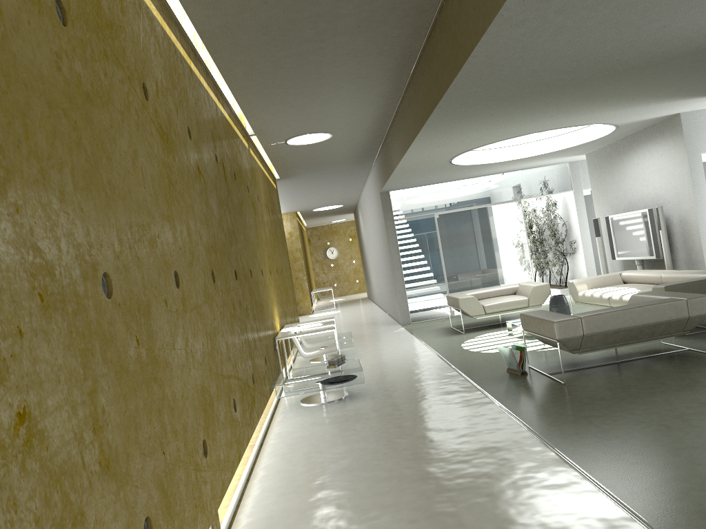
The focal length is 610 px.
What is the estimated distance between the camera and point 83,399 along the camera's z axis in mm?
1858

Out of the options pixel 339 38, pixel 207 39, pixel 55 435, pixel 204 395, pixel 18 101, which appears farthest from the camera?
pixel 339 38

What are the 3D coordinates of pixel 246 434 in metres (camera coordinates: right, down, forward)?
(-0.78, 1.24, 4.46)

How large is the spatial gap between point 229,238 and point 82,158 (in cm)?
304

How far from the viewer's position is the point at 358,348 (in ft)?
32.8

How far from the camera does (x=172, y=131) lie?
145 inches

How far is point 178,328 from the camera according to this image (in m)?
3.08

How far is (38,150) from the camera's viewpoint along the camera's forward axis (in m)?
1.83

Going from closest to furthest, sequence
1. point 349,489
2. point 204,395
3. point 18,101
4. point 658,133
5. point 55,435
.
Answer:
point 55,435 → point 18,101 → point 204,395 → point 349,489 → point 658,133

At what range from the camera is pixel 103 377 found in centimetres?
204

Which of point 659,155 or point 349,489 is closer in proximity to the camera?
point 349,489

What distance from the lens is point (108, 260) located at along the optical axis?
7.42 ft

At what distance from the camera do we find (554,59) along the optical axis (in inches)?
188

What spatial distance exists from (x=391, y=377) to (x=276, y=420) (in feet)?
5.58

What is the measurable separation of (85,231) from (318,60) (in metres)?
4.06

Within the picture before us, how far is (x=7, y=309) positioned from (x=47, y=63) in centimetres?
93

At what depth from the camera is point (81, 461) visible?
1.77 metres

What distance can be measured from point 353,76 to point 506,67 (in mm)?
2015

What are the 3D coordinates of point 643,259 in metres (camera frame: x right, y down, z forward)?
(4.59, -0.08, 9.66)

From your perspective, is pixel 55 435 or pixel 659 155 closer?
pixel 55 435

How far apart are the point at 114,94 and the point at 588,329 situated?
4.42 meters

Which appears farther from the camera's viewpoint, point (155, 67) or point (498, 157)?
point (498, 157)

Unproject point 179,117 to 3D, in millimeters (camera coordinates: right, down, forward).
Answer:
(-1124, -954, 3962)
